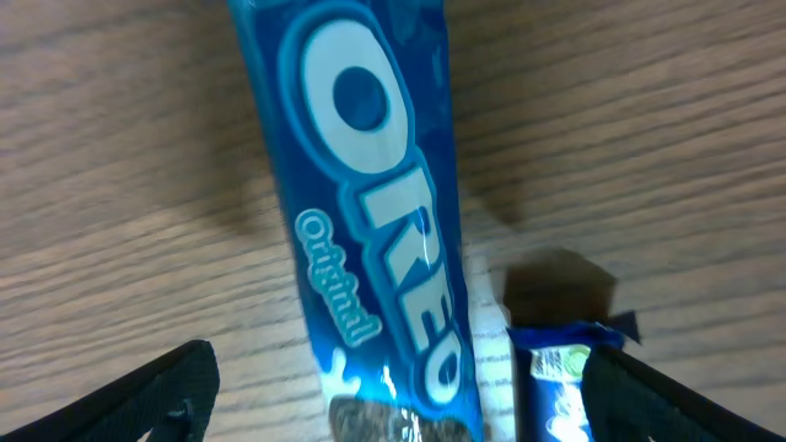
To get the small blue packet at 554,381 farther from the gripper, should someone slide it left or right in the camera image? right
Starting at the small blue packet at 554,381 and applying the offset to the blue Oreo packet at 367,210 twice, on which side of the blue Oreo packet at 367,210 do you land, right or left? left
